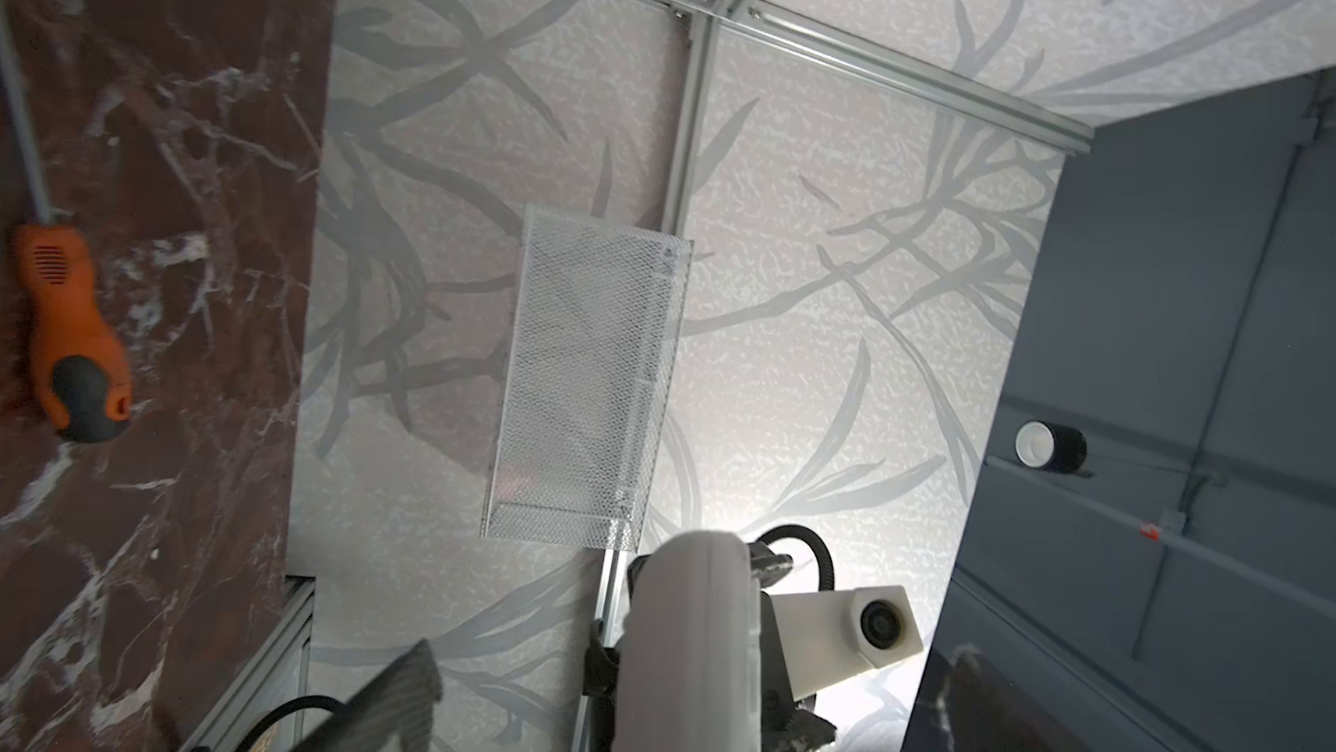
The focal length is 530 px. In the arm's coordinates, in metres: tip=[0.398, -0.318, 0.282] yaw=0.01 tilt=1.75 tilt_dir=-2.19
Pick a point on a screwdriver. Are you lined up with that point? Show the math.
Screwdriver: at (78, 359)
Going straight down, the gripper lands: left of the picture
Error right in the picture ≈ -0.199 m, ignoring height (the point only appears right of the landing spot because of the viewpoint)
Error up in the picture ≈ -0.127 m
Picture right, in the arm's axes = (cos(yaw), sin(yaw)) = (cos(0.01), sin(0.01)) = (1.000, 0.010)
Picture up, in the arm's axes = (-sin(yaw), cos(yaw)) = (-0.010, 1.000)
Move = error right × picture right + error up × picture up = -0.199 × (1.000, 0.010) + (-0.127) × (-0.010, 1.000) = (-0.198, -0.129) m
New position = tip + move = (0.398, -0.318) + (-0.198, -0.129) = (0.200, -0.447) m
Length of the move = √((-0.198)² + (-0.129)²) = 0.236 m
Lined up (within 0.02 m)? 0.236 ≥ 0.02, so no
